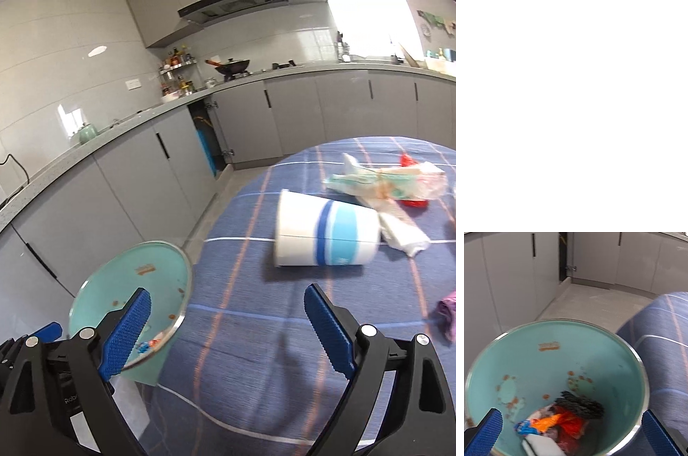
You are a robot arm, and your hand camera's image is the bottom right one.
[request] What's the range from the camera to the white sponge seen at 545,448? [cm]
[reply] 24.5
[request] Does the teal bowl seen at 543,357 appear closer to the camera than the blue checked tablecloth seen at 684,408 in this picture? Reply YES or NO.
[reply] NO
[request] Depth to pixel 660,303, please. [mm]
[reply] 315
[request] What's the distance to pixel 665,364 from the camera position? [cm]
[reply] 18.9
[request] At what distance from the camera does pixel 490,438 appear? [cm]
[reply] 8.0
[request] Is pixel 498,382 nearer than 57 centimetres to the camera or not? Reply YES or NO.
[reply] YES
